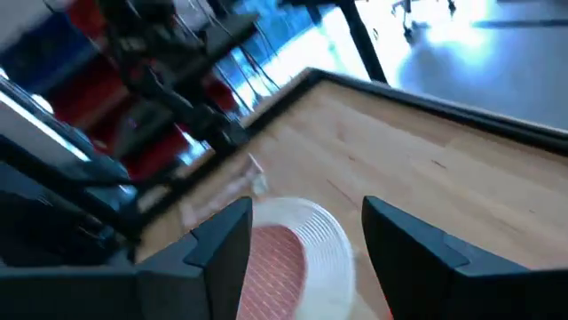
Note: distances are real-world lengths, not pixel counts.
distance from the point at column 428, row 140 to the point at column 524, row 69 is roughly 1.6 m
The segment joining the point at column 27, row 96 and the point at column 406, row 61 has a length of 2.8 m.
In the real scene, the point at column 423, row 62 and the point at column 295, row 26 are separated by 2.0 m, point to point.
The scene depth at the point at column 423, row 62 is 2.1 m.
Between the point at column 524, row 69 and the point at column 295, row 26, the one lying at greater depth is the point at column 295, row 26.
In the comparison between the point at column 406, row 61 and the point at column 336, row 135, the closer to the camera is the point at column 336, row 135.
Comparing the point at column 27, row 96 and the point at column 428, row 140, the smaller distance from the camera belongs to the point at column 428, row 140.
